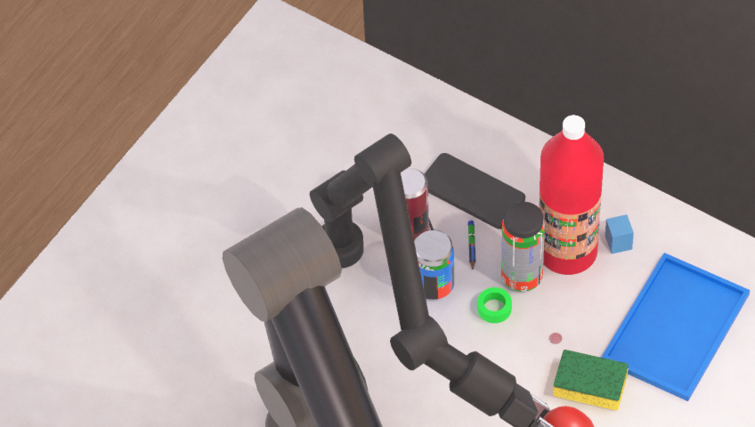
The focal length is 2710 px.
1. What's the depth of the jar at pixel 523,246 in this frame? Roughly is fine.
13 feet
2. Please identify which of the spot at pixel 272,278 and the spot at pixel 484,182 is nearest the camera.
The spot at pixel 272,278
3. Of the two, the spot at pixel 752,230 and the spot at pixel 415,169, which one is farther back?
The spot at pixel 752,230
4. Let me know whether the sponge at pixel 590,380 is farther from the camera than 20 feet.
No
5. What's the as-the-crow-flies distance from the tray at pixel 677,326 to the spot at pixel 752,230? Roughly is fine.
2 feet
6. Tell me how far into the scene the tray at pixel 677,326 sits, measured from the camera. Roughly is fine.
13 feet
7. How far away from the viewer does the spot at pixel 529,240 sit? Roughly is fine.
13 feet
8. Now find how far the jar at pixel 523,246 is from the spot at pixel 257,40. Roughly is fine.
2 feet
